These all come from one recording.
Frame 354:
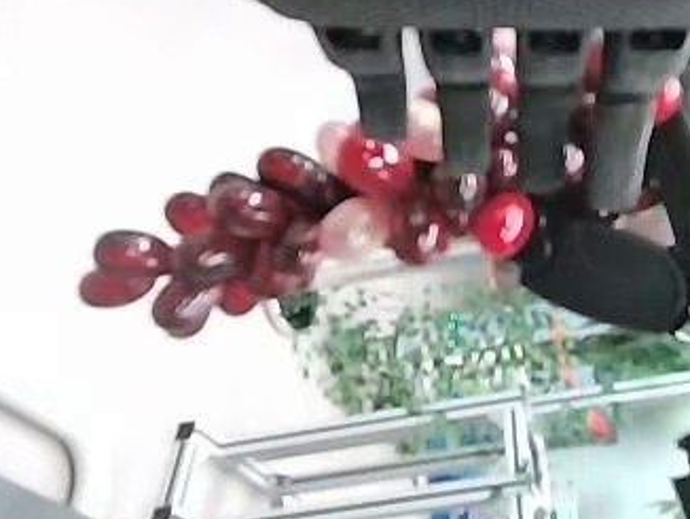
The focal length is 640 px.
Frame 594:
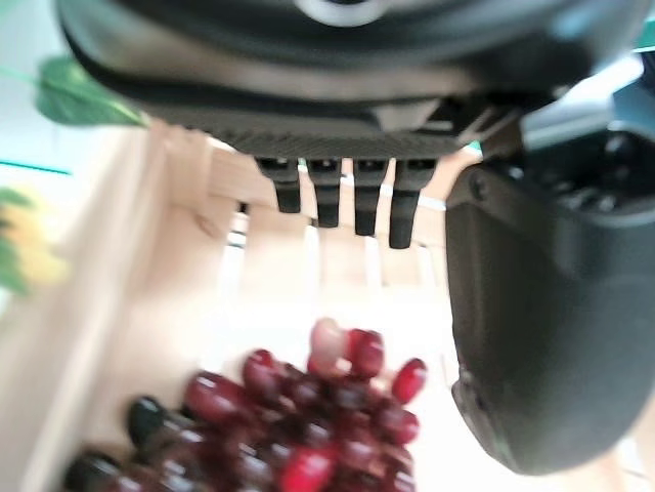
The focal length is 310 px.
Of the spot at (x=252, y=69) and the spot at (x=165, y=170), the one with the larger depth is the spot at (x=165, y=170).
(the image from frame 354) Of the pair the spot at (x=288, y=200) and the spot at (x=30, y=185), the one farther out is the spot at (x=30, y=185).
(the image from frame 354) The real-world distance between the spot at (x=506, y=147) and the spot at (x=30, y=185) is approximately 113.1 centimeters.
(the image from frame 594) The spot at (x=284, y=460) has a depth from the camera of 14.4 centimeters.
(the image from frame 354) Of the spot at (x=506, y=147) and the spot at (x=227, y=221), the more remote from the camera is the spot at (x=227, y=221).
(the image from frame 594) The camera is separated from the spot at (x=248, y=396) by 16.7 centimeters.
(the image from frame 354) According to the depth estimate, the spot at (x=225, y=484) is 147.7 centimeters from the camera.
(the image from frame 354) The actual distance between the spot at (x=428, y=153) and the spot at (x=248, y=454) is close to 149.1 centimeters.
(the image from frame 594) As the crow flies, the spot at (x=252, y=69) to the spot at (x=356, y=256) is 23.2 centimeters.
